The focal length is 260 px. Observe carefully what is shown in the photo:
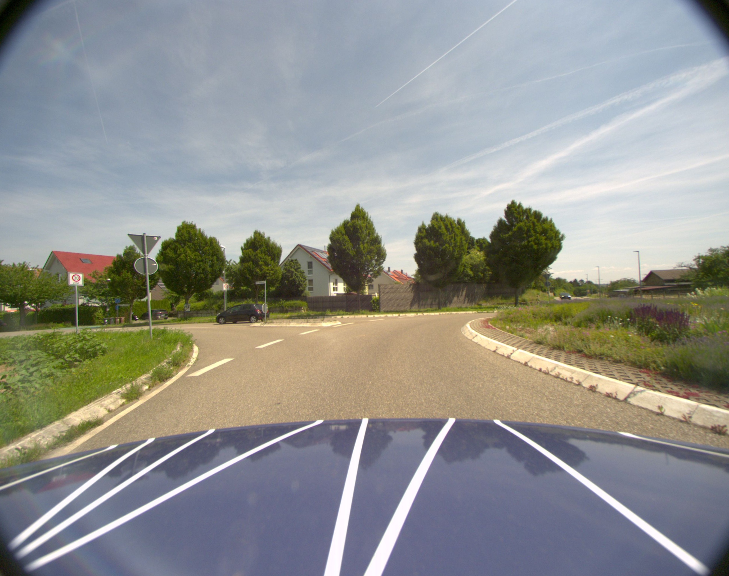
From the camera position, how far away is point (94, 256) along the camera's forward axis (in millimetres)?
44447

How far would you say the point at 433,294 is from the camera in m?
29.4

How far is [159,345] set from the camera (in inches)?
320

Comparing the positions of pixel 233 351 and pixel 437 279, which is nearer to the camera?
pixel 233 351

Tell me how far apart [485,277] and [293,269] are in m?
24.2

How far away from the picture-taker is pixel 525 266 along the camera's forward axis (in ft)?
86.9

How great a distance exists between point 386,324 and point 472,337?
7253 millimetres

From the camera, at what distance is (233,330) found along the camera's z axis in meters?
14.9

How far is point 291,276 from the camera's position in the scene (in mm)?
30070

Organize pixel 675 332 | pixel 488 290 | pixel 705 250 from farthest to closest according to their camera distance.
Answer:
1. pixel 705 250
2. pixel 488 290
3. pixel 675 332

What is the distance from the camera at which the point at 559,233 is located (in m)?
24.6

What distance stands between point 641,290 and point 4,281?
3903 inches

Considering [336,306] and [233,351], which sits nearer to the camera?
[233,351]

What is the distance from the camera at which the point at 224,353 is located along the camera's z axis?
814 centimetres

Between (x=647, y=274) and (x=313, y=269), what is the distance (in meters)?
85.7

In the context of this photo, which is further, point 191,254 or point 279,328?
point 191,254

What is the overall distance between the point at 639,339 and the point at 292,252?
39718 mm

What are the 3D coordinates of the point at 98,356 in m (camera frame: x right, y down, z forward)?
(-8.56, 2.10, 8.21)

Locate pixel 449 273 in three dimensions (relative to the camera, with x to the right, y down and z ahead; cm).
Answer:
(770, -164, 2373)

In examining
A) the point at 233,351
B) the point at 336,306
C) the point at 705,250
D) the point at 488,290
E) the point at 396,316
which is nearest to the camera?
the point at 233,351

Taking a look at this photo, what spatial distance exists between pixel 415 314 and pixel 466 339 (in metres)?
13.2

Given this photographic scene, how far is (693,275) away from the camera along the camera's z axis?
44.7 metres

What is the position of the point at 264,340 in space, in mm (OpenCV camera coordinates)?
(-4129, 2027, 10429)
